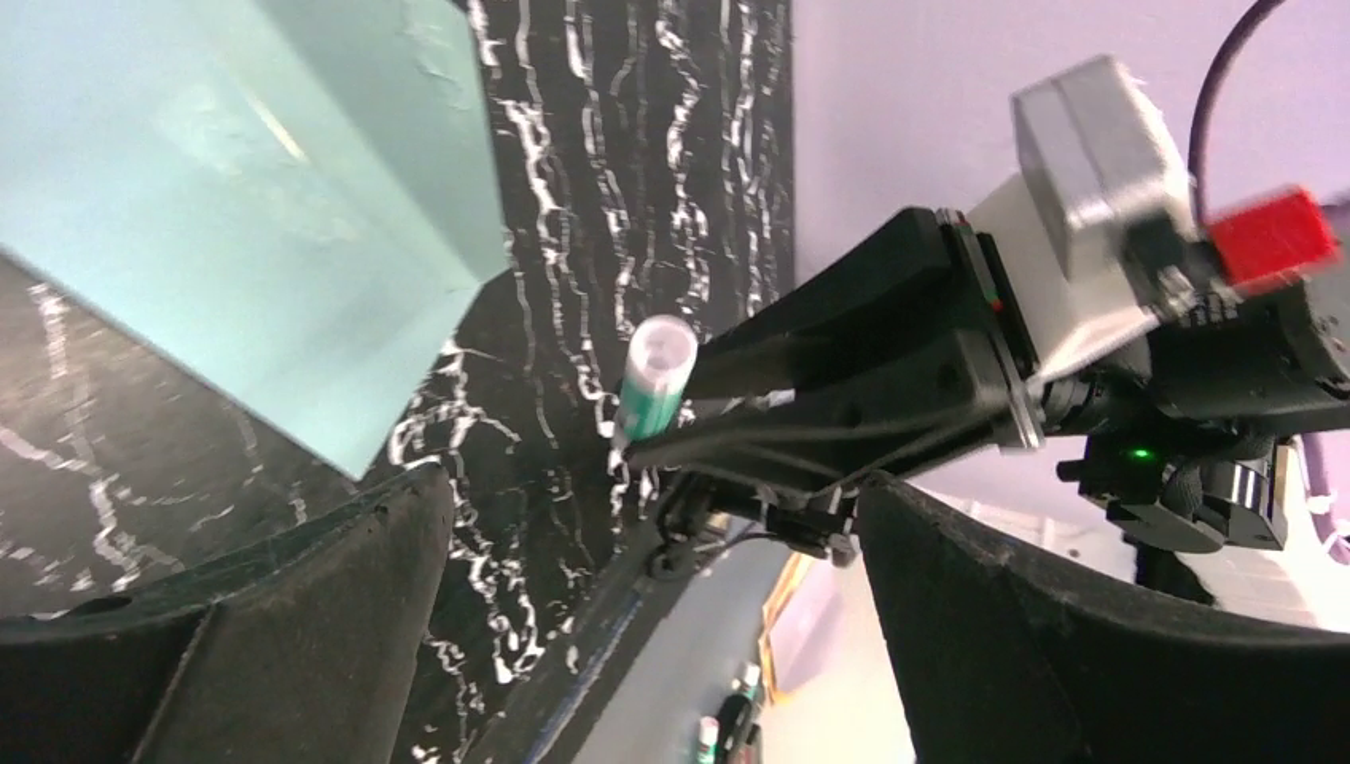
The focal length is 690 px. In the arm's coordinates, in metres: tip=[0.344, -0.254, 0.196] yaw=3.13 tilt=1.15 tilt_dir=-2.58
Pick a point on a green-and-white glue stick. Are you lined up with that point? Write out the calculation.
Green-and-white glue stick: pixel (663, 349)
Going straight down, the gripper lands at: (186, 352)
Gap right in the picture ~ 0.054 m
Gap up in the picture ~ 0.009 m
Picture right, in the arm's axes = (cos(yaw), sin(yaw)) = (cos(3.13), sin(3.13)) = (-1.000, 0.012)
Picture up, in the arm's axes = (-sin(yaw), cos(yaw)) = (-0.012, -1.000)
Move = gap right * picture right + gap up * picture up = 0.054 * (-1.000, 0.012) + 0.009 * (-0.012, -1.000) = (-0.054, -0.008) m
Target = tip + move = (0.344, -0.254) + (-0.054, -0.008) = (0.290, -0.262) m
Distance to move = sqrt((-0.054)**2 + (-0.008)**2) = 0.055 m
Lined up (within 0.02 m)? 0.055 >= 0.02, so no
